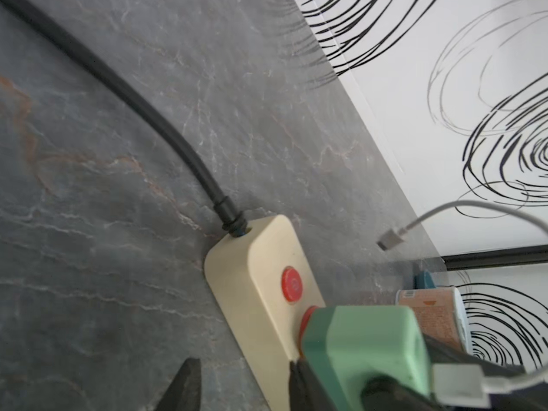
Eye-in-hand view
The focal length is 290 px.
Relative to the jaws, the side-to-side position of the green charger block is 4.5 centimeters to the right.
The straight-line distance between the gripper tips and the cream power strip is 4.0 centimeters.
To be level with the green charger block, the gripper must still advance 1.7 centimeters.
